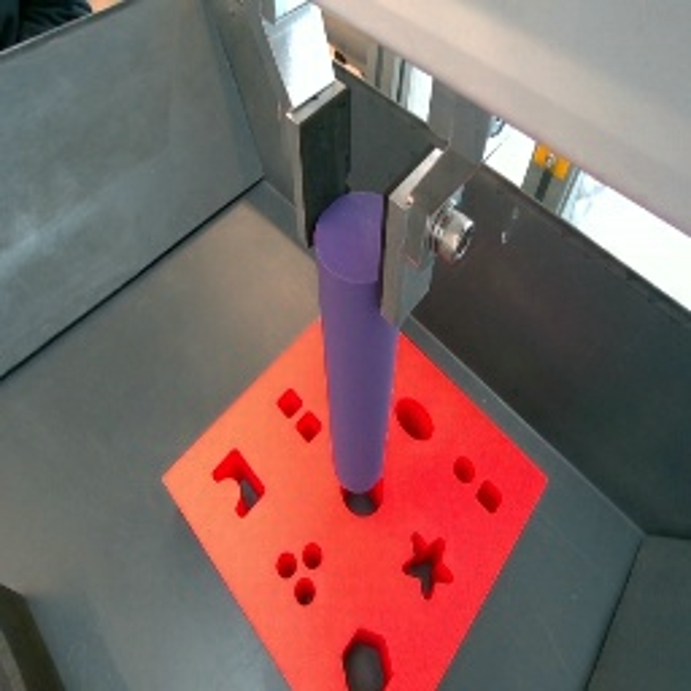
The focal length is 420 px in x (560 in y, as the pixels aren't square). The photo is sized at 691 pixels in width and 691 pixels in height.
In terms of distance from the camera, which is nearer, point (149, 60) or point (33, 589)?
point (33, 589)

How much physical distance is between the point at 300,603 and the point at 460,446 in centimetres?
16.3

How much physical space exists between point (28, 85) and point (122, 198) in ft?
0.38

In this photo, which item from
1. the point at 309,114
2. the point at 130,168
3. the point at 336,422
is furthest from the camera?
the point at 130,168

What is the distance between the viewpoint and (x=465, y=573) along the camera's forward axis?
316 mm

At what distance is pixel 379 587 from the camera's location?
1.016 ft

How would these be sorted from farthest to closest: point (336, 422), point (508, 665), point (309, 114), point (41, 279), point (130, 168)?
1. point (130, 168)
2. point (41, 279)
3. point (508, 665)
4. point (336, 422)
5. point (309, 114)

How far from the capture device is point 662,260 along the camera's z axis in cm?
51.5

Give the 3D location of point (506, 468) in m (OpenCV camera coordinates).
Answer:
(0.142, 0.078, 0.355)

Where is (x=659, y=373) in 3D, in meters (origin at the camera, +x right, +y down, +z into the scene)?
(0.245, 0.016, 0.318)

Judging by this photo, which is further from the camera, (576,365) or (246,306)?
(246,306)

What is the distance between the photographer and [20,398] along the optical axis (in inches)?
16.48

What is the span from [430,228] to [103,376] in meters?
0.42

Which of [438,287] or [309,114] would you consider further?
[438,287]

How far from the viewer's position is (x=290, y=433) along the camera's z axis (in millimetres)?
363

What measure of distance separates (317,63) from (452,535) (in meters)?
0.28

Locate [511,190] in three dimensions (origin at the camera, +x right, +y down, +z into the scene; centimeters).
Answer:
(14.7, -9.8, 35.4)

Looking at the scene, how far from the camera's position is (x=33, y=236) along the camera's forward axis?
436 millimetres

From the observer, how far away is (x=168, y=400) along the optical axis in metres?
0.42

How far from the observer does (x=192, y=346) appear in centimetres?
45.5

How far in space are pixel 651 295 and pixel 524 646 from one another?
0.23 metres

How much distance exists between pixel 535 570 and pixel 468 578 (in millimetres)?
94

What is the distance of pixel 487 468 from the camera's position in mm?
354
